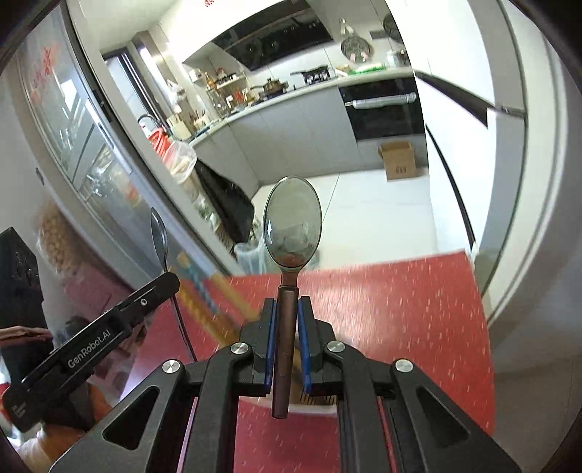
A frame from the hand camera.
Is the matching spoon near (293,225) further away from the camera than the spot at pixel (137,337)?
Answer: no
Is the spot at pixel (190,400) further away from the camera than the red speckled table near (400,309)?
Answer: no
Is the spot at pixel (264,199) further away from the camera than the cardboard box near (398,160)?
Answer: yes
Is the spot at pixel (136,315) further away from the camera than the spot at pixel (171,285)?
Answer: no
